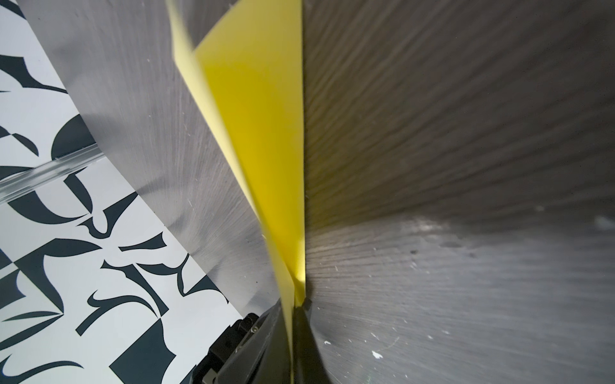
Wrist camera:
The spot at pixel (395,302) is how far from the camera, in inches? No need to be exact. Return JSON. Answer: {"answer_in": 4}
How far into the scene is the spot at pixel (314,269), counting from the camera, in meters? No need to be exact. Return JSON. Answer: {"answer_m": 0.14}
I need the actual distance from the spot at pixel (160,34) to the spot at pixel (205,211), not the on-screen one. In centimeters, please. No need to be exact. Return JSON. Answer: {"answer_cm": 16}
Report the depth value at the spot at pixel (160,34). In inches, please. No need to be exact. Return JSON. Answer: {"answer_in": 4}
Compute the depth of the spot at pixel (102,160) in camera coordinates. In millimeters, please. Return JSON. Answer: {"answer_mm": 645}
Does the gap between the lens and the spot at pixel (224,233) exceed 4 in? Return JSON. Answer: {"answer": true}
